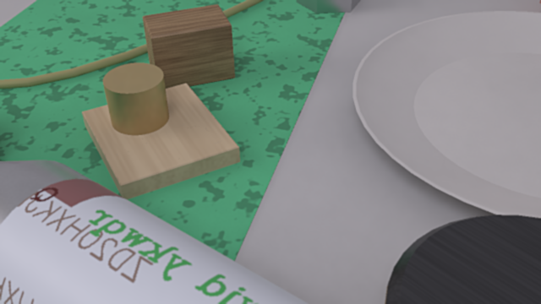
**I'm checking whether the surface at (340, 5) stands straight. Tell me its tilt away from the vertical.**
0°

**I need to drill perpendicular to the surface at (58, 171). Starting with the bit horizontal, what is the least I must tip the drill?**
58°

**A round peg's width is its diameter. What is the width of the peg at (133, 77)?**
27 mm

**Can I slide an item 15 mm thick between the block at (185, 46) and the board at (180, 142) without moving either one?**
Nope

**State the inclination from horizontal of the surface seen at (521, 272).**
0°

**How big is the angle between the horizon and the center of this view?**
37°

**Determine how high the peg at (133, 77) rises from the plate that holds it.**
23 mm

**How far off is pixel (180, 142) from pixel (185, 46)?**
63 mm

